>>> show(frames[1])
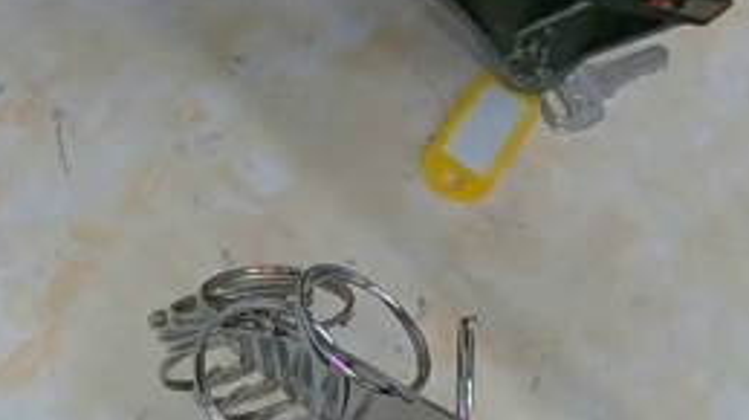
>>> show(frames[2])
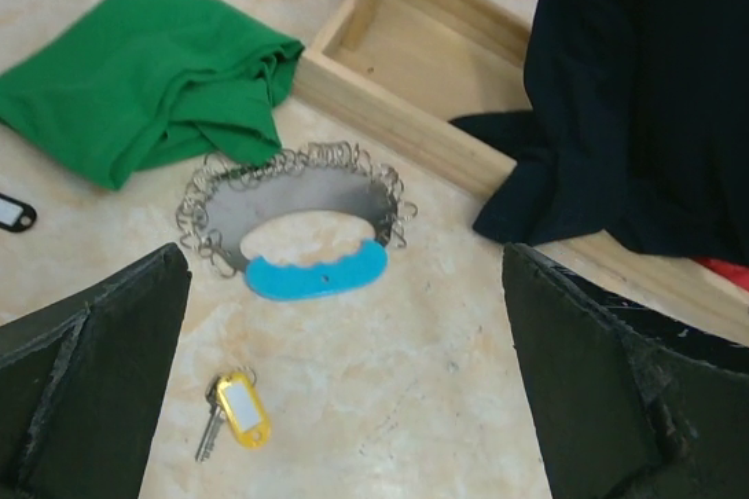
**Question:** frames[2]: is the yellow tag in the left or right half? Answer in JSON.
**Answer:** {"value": "left"}

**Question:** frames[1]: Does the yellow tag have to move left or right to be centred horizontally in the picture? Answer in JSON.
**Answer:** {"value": "left"}

